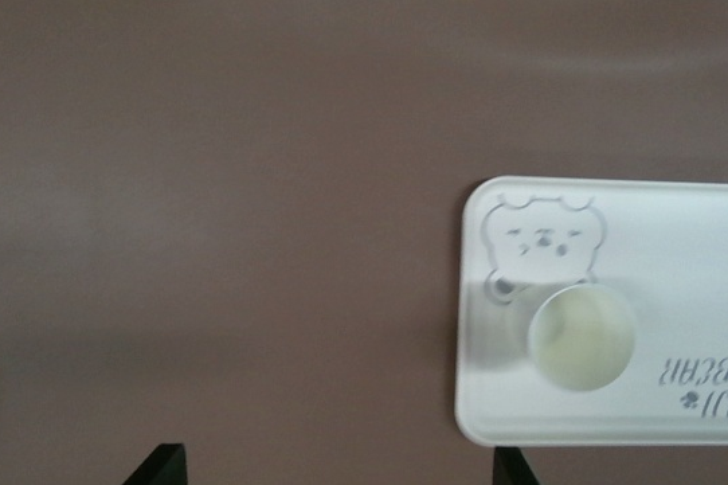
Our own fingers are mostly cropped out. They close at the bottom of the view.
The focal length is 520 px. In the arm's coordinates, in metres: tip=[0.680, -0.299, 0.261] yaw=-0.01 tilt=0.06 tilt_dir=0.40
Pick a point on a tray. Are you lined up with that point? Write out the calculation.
Tray: at (717, 237)
Where the gripper would land: (342, 333)
Offset right in the image ~ 0.317 m
Offset up in the image ~ 0.072 m
Image right, in the arm's axes = (cos(yaw), sin(yaw)) = (cos(-0.01), sin(-0.01)) = (1.000, -0.010)
Image up, in the arm's axes = (-sin(yaw), cos(yaw)) = (0.010, 1.000)
Move = offset right * image right + offset up * image up = 0.317 * (1.000, -0.010) + 0.072 * (0.010, 1.000) = (0.318, 0.069) m
New position = tip + move = (0.680, -0.299) + (0.318, 0.069) = (0.998, -0.230) m
Distance to move = sqrt(0.318**2 + 0.069**2) = 0.325 m
Lined up (within 0.02 m)? 0.325 >= 0.02, so no
